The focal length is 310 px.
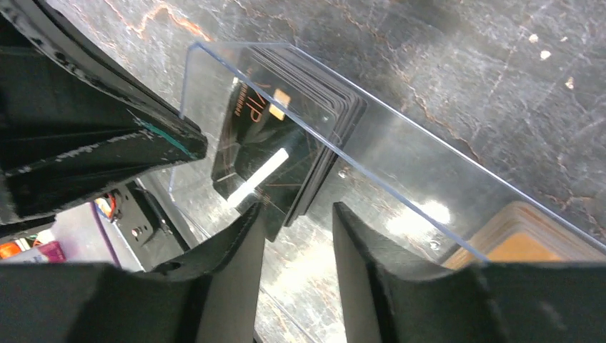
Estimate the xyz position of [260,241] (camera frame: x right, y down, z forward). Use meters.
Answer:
(-0.016, 0.028, 0.123)

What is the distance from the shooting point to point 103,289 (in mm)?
33

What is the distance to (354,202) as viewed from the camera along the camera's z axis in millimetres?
180

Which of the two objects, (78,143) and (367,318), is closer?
(367,318)

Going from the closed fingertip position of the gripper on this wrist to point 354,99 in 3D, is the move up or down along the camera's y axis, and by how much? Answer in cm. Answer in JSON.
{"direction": "up", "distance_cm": 5.2}

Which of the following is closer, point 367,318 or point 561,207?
point 367,318

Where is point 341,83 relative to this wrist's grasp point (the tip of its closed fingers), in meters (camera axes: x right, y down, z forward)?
(0.022, -0.062, 0.006)

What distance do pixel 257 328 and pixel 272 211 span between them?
185 mm

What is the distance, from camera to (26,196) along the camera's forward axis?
4.41 inches

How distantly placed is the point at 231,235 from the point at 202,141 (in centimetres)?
6.9

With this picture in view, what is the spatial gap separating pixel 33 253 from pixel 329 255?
0.68 metres

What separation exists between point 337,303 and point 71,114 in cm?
19.0

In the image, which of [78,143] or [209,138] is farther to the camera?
[209,138]

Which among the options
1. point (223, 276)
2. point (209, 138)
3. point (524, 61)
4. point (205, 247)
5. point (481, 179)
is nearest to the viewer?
point (223, 276)

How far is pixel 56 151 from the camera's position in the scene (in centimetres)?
11.2

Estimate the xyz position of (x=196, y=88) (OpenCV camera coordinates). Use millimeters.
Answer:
(-78, -62, 229)

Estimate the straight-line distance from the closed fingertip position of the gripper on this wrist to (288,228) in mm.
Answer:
76

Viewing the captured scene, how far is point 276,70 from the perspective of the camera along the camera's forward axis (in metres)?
0.14

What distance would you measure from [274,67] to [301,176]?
0.05 metres

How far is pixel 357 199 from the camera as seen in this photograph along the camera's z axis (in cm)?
17.8

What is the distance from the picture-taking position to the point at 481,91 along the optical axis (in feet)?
0.41

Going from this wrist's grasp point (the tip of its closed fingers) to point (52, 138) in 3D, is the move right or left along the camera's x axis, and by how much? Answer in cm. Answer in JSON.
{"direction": "left", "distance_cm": 8.8}

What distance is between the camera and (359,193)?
176 mm

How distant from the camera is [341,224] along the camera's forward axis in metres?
0.12

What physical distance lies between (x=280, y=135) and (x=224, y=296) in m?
0.09

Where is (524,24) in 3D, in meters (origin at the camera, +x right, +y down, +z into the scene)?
(0.081, -0.054, 0.111)

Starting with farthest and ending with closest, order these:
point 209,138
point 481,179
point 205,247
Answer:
point 209,138
point 481,179
point 205,247
